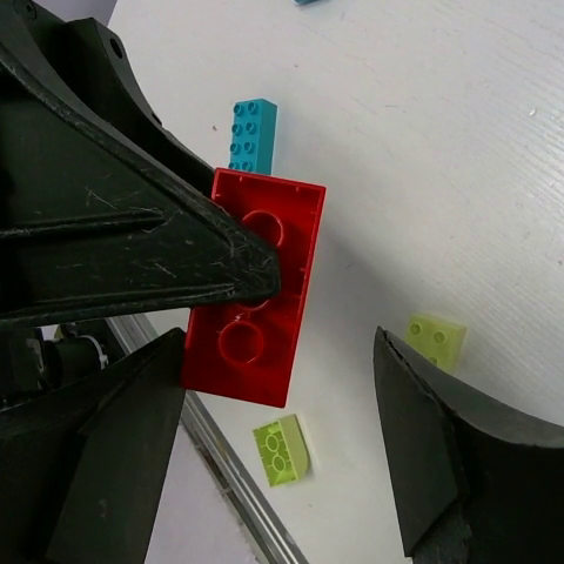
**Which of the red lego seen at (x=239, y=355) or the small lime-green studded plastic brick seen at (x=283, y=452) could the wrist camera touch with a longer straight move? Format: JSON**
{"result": "the small lime-green studded plastic brick"}

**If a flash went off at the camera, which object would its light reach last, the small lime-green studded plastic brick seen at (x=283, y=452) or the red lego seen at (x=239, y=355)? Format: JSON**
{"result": "the small lime-green studded plastic brick"}

